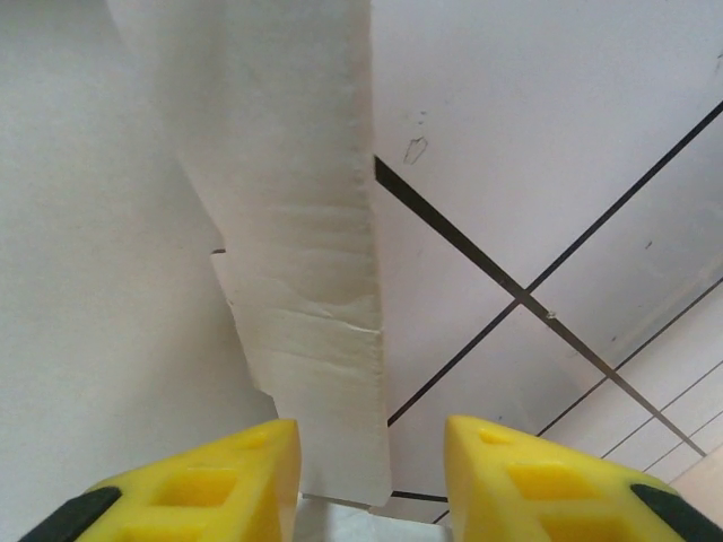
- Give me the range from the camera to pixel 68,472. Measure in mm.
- about 112 millimetres
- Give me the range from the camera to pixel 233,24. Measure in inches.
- about 2.5 inches
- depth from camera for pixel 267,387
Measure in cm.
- about 11.9 centimetres
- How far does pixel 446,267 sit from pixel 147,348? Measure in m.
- about 0.076 metres
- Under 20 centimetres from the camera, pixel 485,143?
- yes
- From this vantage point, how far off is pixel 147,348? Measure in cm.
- about 9.9 centimetres
